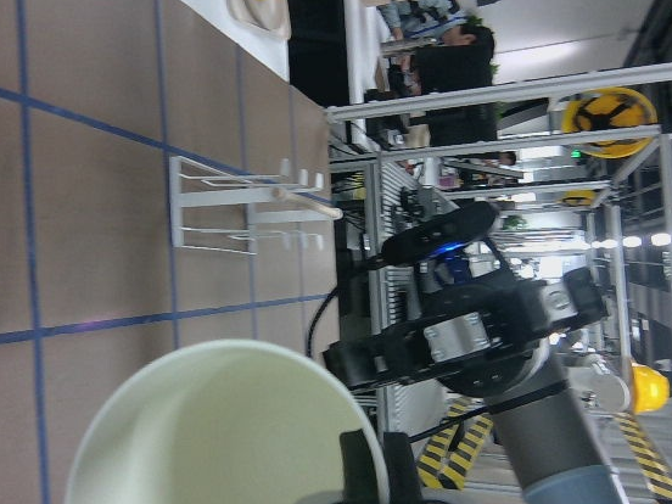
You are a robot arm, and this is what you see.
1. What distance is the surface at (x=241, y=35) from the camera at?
The surface at (x=241, y=35) is at a depth of 116.3 cm.
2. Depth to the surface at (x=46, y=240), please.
The surface at (x=46, y=240) has a depth from the camera of 58.9 cm.
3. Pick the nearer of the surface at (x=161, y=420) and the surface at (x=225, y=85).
Between the surface at (x=225, y=85) and the surface at (x=161, y=420), the nearer to the camera turns out to be the surface at (x=161, y=420).
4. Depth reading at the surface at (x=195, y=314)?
The depth at the surface at (x=195, y=314) is 84.5 cm.
